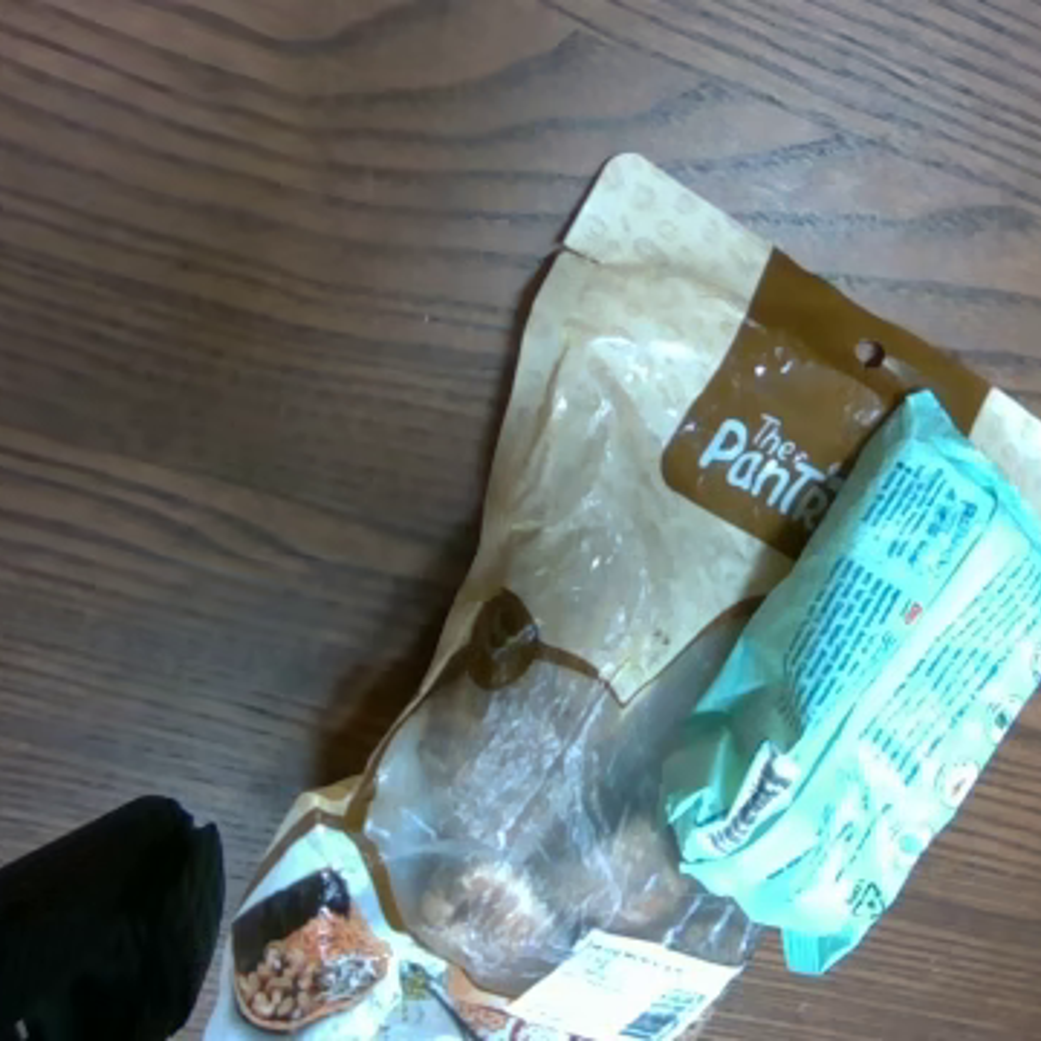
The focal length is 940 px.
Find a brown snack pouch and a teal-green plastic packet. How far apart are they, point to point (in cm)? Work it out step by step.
Brown snack pouch: at (712, 377), depth ≈ 21.4 cm
Teal-green plastic packet: at (871, 689), depth ≈ 21.4 cm
Gap in the image plane ≈ 8.0 cm
Depth gap = 21.4 - 21.4 = 0.0 cm
Total distance = √(gap in the image plane² + depth gap²) = √(8.0² + 0.0²) = 8.0 cm
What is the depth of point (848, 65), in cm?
21.6
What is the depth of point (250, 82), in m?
0.198
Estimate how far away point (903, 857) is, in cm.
22.5
